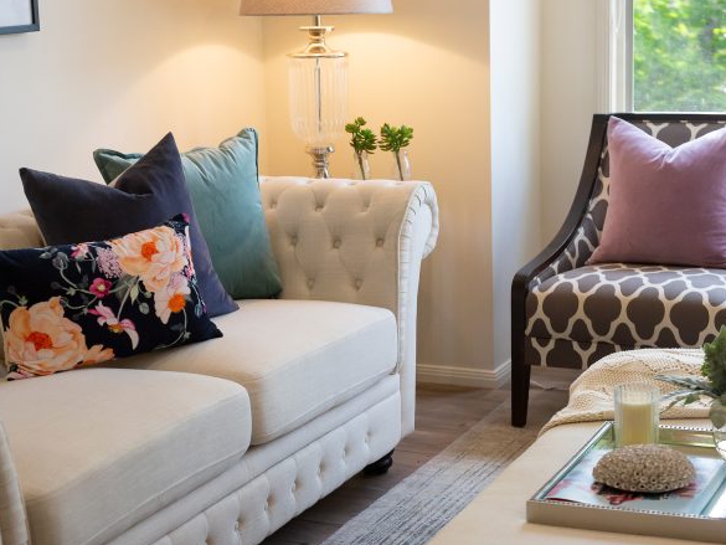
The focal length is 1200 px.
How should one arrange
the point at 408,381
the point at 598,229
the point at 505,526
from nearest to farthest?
the point at 505,526
the point at 408,381
the point at 598,229

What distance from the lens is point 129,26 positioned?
12.2 ft

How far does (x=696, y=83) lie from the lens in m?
4.39

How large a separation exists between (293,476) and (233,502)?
10.3 inches

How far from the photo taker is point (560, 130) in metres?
4.56

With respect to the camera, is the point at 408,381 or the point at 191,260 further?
the point at 408,381

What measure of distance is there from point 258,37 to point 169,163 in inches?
59.4

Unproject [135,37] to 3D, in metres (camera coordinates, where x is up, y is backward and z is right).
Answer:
(0.73, -3.74, -0.71)

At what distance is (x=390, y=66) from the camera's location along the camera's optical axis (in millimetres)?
4262

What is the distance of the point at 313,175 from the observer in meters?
4.50

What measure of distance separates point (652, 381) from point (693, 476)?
0.60m

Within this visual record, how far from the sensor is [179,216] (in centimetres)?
295

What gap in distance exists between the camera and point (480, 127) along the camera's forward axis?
13.5 feet

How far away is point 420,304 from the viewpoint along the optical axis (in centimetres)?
432

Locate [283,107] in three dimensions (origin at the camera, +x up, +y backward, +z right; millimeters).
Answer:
(619, -4484, -298)

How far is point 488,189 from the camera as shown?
4142mm

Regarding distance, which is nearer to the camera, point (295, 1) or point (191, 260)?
point (191, 260)

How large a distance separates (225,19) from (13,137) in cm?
115

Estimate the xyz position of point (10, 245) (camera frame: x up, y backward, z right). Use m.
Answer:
(0.07, -2.86, -0.84)

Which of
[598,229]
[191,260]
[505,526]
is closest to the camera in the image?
[505,526]

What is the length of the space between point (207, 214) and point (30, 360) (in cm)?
81

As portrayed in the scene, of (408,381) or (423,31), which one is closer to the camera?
(408,381)

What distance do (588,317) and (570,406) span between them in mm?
1092
